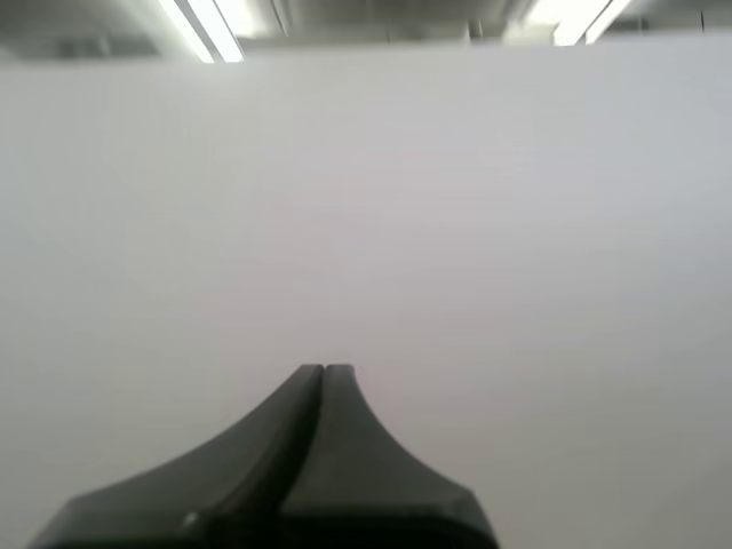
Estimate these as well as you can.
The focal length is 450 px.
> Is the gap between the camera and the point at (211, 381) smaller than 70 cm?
yep
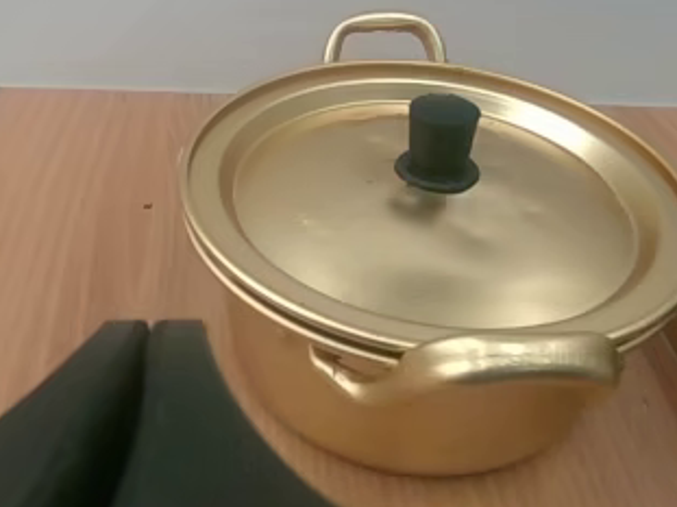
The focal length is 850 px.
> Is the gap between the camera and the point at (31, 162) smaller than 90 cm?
yep
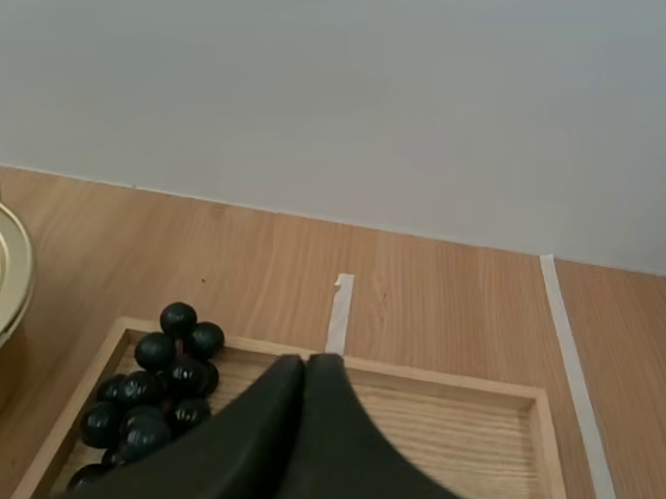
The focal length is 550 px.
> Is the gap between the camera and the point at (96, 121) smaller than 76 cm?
yep
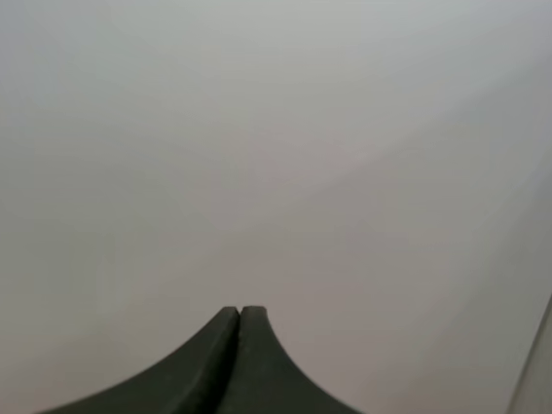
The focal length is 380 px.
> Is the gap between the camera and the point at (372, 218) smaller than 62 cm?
yep
